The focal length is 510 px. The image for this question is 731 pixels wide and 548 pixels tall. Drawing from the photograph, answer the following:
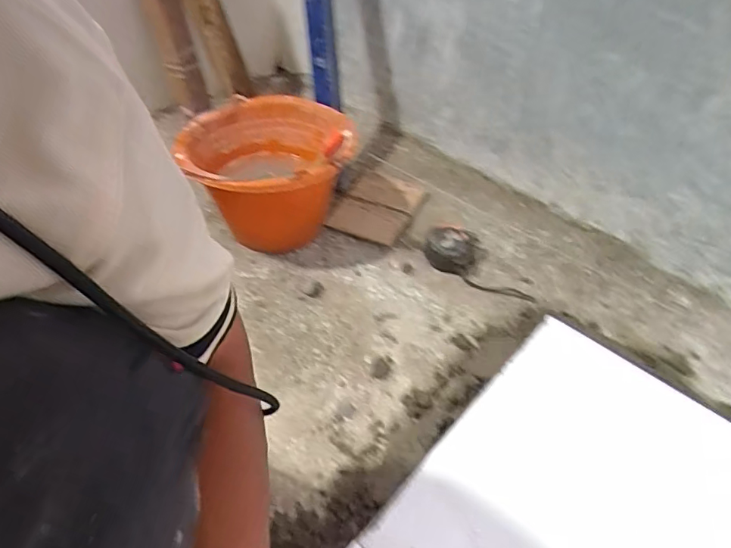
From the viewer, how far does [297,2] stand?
0.910m

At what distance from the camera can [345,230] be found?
87.7cm

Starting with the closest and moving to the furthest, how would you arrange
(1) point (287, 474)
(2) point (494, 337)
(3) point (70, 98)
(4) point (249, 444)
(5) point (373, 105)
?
(3) point (70, 98) < (4) point (249, 444) < (1) point (287, 474) < (2) point (494, 337) < (5) point (373, 105)

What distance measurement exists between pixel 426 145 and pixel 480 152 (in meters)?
0.129

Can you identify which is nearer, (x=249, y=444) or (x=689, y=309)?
(x=249, y=444)

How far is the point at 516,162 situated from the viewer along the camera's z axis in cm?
97.7

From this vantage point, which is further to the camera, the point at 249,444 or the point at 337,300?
the point at 337,300

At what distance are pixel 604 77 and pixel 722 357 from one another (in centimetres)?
46.2

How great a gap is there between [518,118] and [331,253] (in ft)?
1.389

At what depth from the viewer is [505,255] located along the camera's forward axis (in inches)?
35.69

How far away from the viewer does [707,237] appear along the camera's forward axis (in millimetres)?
795

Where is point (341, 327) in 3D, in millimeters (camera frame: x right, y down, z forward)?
(-34, 77, 738)

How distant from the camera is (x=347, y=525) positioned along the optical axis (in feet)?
1.714

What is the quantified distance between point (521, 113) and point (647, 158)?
0.224m

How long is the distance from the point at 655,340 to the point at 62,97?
0.824 metres

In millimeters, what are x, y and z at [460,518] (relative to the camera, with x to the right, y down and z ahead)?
(95, 245, 517)

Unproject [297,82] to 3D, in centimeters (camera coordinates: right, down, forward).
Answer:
(-16.8, -47.3, 127.2)

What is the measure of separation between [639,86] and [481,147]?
300mm

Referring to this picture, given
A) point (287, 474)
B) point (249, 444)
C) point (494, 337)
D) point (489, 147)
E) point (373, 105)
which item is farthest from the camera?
point (373, 105)

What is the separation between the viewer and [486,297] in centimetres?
80.9

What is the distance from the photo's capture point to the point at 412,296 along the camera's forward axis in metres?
0.796

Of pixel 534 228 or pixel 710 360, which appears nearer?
pixel 710 360

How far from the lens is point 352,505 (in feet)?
1.778
